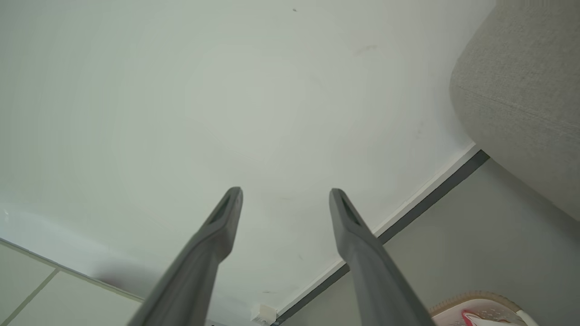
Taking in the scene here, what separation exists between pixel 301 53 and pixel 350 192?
38.7cm

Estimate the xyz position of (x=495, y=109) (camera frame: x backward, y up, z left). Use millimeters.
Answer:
(-263, 89, -259)

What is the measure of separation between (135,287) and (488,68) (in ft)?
4.54

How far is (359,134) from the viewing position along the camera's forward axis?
55.4cm

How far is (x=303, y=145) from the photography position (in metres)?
0.58

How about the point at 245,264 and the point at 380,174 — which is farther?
the point at 245,264

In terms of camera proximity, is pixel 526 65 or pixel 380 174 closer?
pixel 526 65

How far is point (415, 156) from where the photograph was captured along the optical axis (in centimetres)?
57.8

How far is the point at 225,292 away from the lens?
0.98m

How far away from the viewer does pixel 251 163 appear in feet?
2.03

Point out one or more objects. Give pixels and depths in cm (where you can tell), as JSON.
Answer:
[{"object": "clothing", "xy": [471, 317]}, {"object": "basket", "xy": [476, 298], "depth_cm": 33.4}, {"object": "seat", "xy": [521, 91], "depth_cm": 22.4}]

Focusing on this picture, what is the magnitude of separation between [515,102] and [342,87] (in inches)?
12.57

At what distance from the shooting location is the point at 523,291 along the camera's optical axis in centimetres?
37.9

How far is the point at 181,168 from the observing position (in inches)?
25.30

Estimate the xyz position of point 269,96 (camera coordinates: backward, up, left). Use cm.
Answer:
(-51.8, 19.8, 4.2)

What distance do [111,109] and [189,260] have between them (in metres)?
0.67

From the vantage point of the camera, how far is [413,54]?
1.477 feet

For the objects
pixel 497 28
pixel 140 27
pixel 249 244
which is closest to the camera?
pixel 497 28
